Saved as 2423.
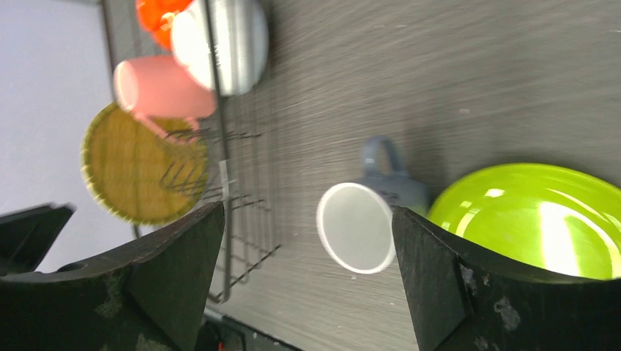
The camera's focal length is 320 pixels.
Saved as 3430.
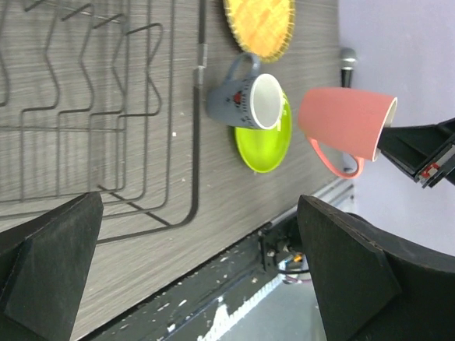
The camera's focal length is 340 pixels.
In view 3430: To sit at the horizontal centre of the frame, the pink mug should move left.
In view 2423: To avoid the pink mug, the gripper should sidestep right.
